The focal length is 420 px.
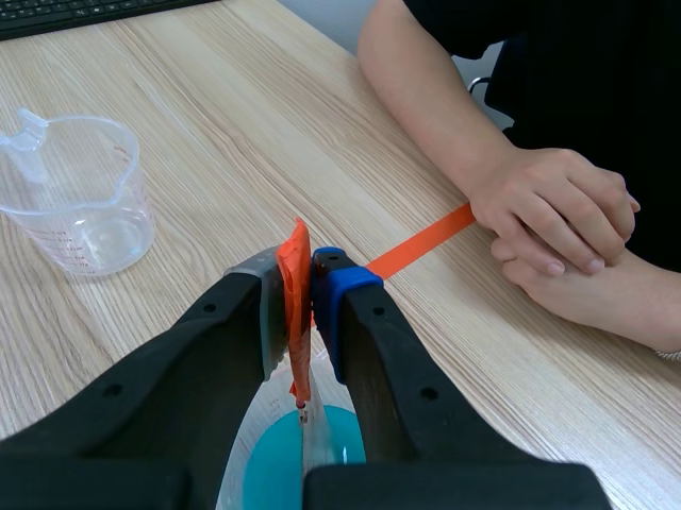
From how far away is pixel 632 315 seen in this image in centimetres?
28.1

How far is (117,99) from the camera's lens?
44.4 cm

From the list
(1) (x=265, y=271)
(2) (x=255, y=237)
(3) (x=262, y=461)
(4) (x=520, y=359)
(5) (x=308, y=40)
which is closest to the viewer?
(1) (x=265, y=271)

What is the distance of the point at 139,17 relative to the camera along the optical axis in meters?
0.55

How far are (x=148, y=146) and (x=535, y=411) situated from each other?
406 mm

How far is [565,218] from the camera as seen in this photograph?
278 millimetres

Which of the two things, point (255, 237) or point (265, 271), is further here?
point (255, 237)

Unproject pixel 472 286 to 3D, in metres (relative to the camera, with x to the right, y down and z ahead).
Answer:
(0.103, 0.027, 0.339)

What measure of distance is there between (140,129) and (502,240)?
14.26 inches

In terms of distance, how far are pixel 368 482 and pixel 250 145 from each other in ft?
1.35

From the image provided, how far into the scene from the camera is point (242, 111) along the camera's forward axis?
0.45m

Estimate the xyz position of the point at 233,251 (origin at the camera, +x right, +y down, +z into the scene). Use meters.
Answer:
(-0.092, -0.001, 0.339)

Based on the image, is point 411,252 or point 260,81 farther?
point 260,81

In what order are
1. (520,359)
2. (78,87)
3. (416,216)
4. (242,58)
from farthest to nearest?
(242,58) → (78,87) → (416,216) → (520,359)

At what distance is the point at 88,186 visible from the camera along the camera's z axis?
0.32m

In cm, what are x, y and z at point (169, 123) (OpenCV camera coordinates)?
(-18.3, -13.4, 42.8)

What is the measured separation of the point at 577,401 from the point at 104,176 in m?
0.39

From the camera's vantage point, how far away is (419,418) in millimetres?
61

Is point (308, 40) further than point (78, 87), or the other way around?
point (308, 40)

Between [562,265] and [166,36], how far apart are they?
0.54 meters

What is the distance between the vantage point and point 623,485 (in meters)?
0.26

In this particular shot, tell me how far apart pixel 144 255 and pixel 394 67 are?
12.17 inches

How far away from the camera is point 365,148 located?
1.415ft
